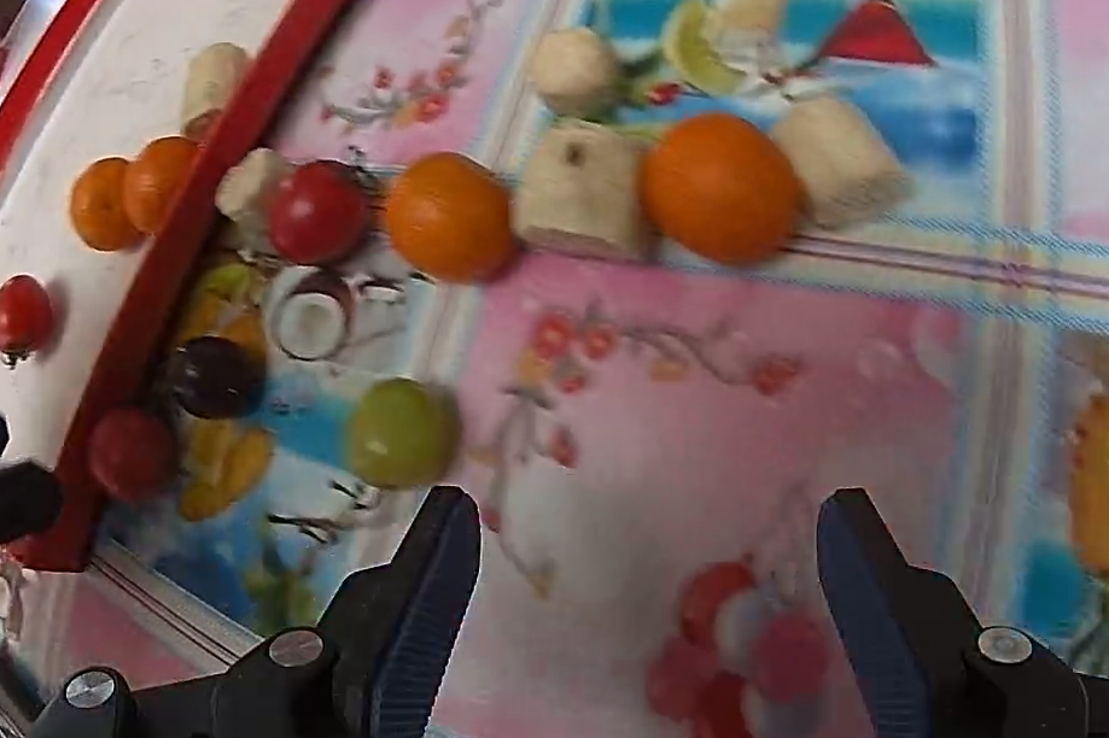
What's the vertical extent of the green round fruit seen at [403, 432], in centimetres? 2.0
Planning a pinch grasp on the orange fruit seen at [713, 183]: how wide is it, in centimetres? 3.6
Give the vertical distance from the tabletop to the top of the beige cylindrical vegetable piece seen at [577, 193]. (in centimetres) 3.5
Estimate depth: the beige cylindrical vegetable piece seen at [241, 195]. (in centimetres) 21.1
